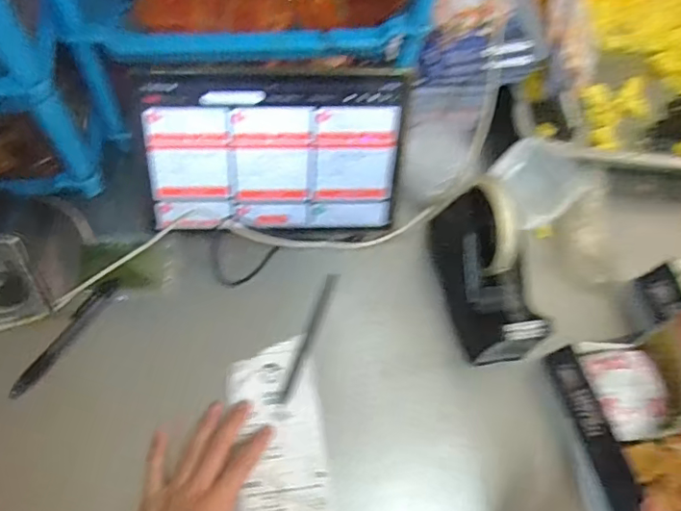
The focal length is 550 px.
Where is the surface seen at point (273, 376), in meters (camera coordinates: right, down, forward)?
(-0.064, 0.114, 0.511)

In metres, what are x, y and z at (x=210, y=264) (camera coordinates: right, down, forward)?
(-0.134, 0.009, 0.546)

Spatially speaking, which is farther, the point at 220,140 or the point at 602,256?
the point at 602,256

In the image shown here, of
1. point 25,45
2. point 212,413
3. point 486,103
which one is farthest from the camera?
point 486,103

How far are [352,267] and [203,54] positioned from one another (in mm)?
247

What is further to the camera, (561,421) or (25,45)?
(561,421)

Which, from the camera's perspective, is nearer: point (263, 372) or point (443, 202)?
point (263, 372)

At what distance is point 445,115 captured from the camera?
0.612 metres

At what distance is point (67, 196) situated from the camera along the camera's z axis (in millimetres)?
523

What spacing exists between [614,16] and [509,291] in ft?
1.367

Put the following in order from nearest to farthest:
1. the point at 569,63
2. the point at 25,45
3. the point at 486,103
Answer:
the point at 25,45, the point at 486,103, the point at 569,63

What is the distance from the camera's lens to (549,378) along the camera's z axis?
1.778ft

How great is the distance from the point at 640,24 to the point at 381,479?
61.2 cm

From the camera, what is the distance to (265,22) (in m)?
0.485

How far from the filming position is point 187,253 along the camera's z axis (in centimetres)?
53.6

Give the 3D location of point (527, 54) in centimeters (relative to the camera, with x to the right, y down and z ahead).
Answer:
(18.8, -20.4, 57.4)

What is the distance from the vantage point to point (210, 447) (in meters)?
0.463

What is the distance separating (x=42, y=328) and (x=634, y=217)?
0.623m

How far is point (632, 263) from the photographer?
60.4 centimetres

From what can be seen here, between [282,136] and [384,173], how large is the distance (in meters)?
0.106

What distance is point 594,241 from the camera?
0.594m

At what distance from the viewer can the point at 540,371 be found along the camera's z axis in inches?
21.40

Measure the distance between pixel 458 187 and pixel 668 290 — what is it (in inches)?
8.90
